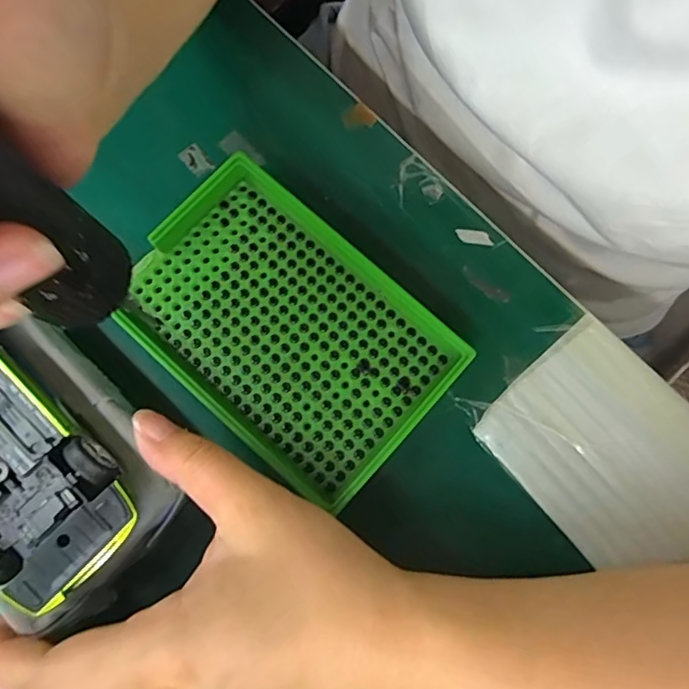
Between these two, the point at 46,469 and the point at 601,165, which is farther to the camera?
the point at 601,165

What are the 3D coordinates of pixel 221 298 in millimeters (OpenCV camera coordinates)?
(-54, -20, 242)

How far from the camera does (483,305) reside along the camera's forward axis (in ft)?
0.839

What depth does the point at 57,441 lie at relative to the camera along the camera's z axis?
0.640 ft

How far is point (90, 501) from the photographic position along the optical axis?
0.192m

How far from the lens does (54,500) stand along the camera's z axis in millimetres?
191

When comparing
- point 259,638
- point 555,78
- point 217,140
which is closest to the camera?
point 259,638

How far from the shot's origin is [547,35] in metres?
0.225

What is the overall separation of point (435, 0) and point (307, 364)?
170mm

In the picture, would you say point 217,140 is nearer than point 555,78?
No

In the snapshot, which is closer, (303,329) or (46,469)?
(46,469)

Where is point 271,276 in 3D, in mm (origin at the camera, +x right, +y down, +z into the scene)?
(-32, -30, 244)

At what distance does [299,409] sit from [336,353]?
1.13 inches

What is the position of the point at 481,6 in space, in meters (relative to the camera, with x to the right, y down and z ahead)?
(0.059, -0.144, 0.234)

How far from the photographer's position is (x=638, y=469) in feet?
0.786

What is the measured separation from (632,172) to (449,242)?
8.0 cm

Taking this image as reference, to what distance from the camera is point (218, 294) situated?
242 mm

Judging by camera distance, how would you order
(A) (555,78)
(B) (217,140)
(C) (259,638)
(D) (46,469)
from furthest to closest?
(B) (217,140), (A) (555,78), (D) (46,469), (C) (259,638)

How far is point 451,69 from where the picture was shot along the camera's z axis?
0.854 ft

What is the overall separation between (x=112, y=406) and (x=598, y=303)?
0.338 meters

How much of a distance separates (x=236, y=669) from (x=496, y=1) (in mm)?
268

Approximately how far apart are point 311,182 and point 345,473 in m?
0.139

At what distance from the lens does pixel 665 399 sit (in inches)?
9.87
